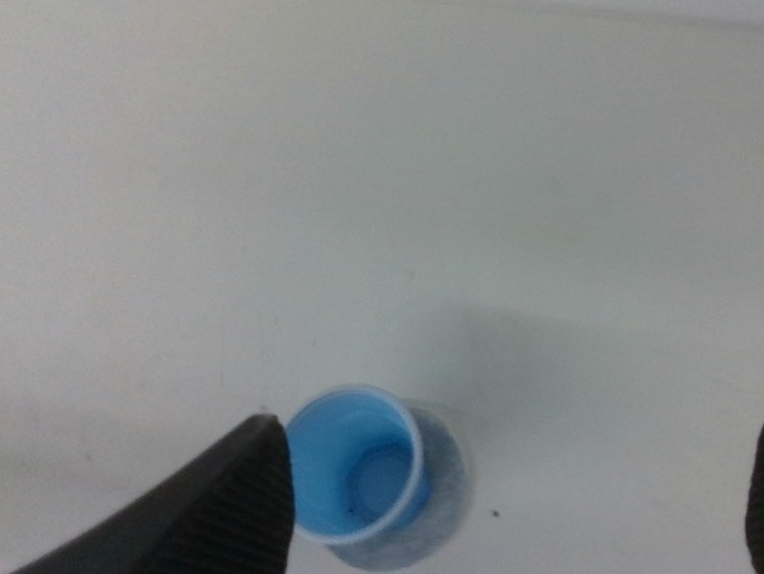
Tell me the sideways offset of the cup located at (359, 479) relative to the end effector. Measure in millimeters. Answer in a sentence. The sideways correction needed to align the end effector with the cup located at (359, 479) is 71 millimeters left.
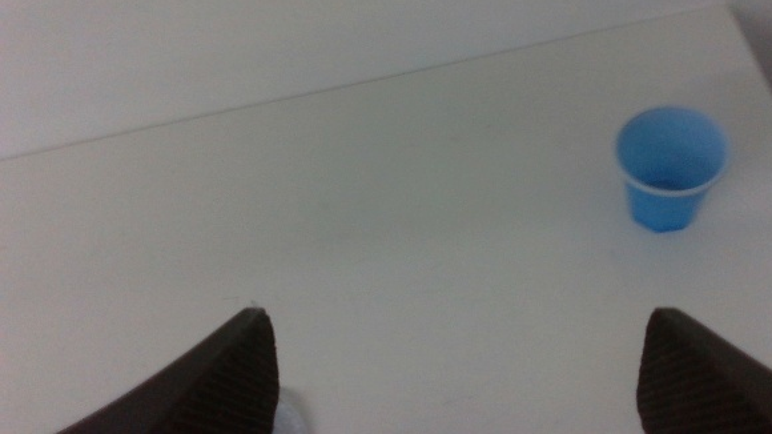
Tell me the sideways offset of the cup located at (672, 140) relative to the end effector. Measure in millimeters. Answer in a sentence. The sideways correction needed to align the end effector with the cup located at (672, 140) is 164 millimeters right.
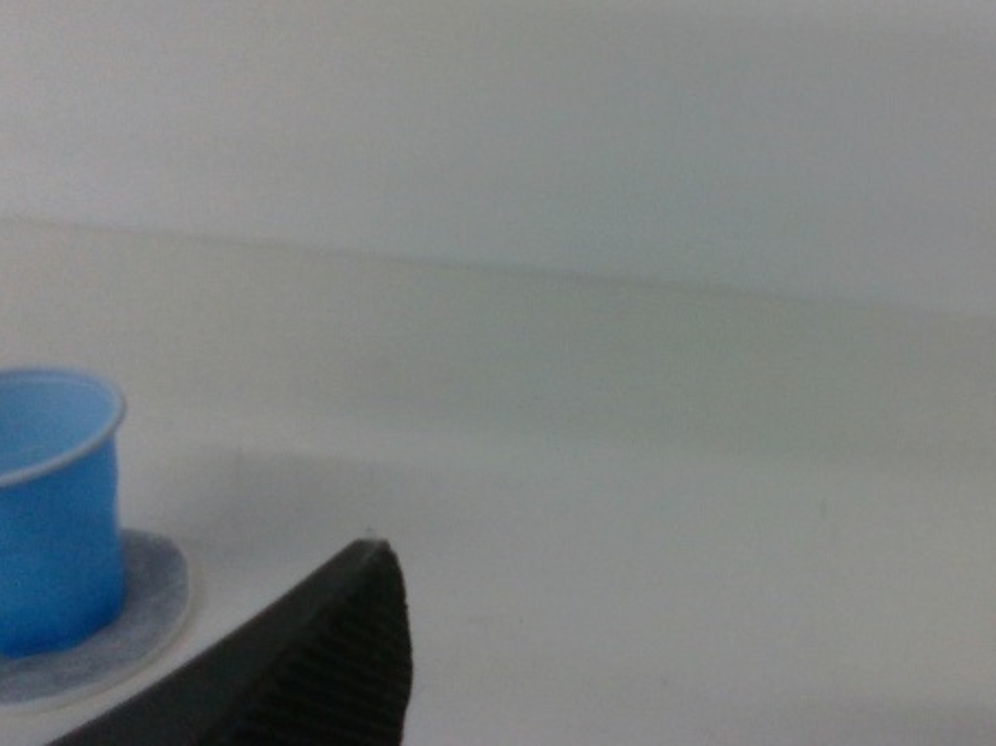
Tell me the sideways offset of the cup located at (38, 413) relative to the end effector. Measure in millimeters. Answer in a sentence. The sideways correction needed to align the end effector with the cup located at (38, 413) is 218 millimeters left.
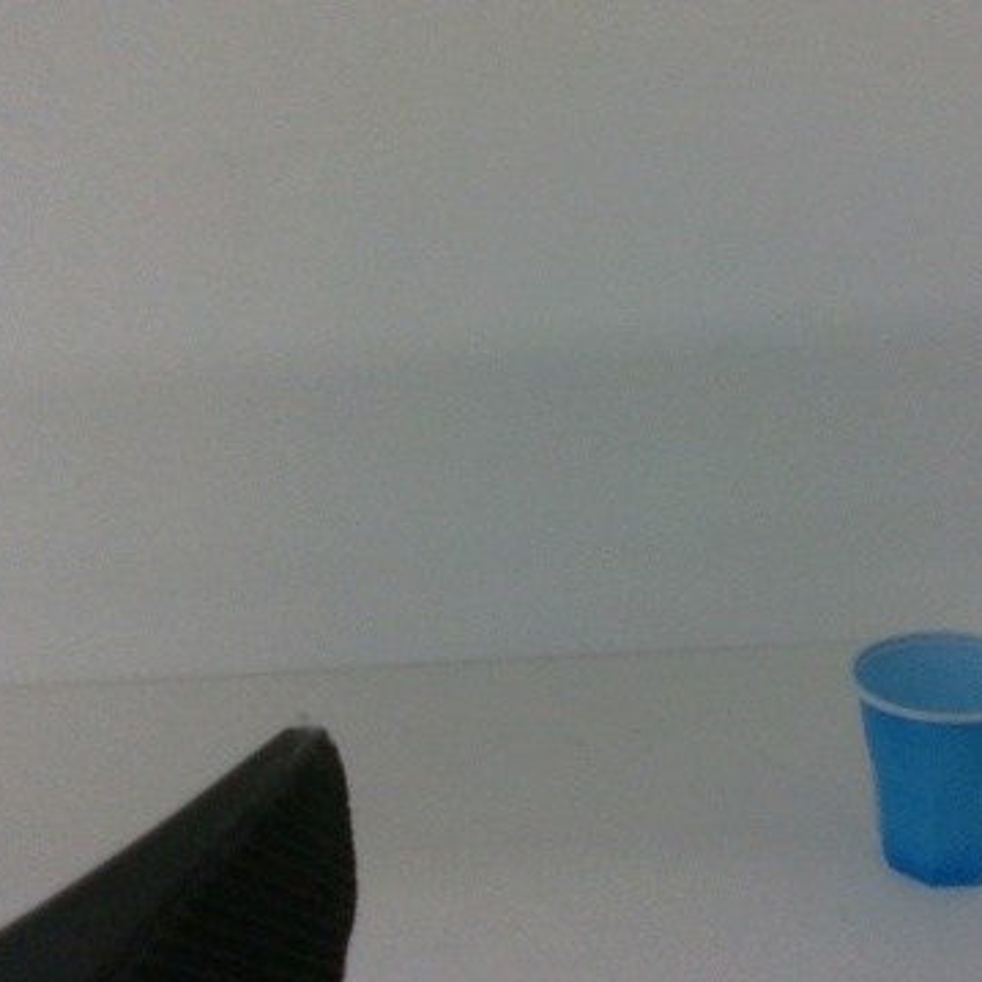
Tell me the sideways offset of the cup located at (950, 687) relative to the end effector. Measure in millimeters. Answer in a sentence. The sideways correction needed to align the end effector with the cup located at (950, 687) is 104 millimeters right.
